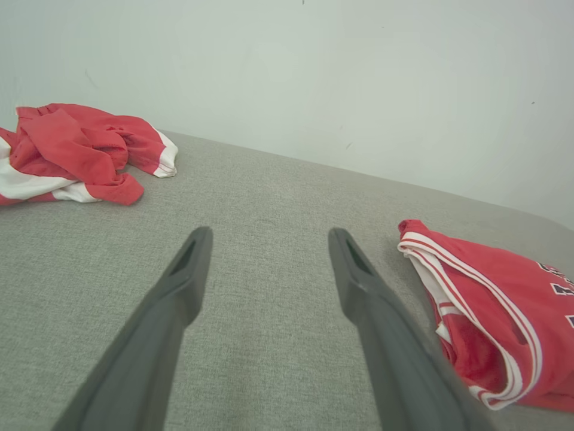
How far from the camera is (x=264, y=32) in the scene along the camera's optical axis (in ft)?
1.834

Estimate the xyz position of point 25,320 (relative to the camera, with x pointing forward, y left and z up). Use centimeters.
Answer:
(16.1, 16.7, -6.7)

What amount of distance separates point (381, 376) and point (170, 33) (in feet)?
2.168

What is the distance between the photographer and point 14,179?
8.61 inches

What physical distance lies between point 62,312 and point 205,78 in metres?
0.542

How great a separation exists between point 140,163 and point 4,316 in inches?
7.97

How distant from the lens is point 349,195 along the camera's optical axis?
0.399m

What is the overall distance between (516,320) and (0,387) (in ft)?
1.162

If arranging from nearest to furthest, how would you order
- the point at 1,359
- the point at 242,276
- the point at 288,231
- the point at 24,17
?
the point at 1,359, the point at 242,276, the point at 288,231, the point at 24,17

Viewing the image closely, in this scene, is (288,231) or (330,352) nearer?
(330,352)

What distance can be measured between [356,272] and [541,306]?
268mm

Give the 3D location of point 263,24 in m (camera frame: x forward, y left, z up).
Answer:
(0.552, 0.044, 0.365)

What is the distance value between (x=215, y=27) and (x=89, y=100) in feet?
1.016

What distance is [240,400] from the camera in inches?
6.53

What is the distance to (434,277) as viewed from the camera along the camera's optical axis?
10.26 inches

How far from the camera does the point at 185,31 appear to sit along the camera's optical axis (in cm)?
54.3

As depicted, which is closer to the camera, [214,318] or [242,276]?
[214,318]

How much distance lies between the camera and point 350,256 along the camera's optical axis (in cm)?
9.0

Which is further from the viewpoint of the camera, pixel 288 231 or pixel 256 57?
pixel 256 57

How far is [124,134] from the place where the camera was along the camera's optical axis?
315 millimetres

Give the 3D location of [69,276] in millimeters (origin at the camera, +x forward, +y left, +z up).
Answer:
(190, 157, -44)

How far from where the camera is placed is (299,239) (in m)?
0.286

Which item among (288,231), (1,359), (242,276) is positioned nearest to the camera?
(1,359)
